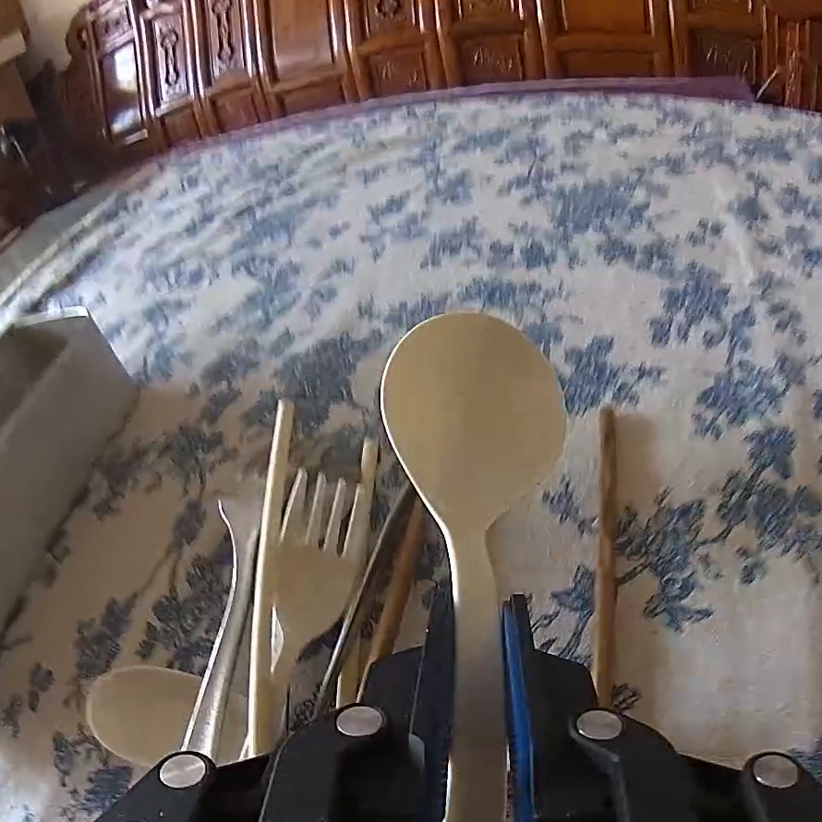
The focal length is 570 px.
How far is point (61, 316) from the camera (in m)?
0.24
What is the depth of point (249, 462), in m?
0.21
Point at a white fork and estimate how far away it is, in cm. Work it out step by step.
Position in the image: (314, 560)
Edges: (274, 589), (348, 604)
Apparent size = sqrt((348 - 274)^2 + (604 - 589)^2) = 76 px
Actual size: about 2.2 cm
Depth = focal length * actual size / apparent size = 570 * 2.2 / 76 = 16.5 cm
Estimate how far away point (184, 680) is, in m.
0.15
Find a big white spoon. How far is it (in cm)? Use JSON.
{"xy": [468, 393], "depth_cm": 15.7}
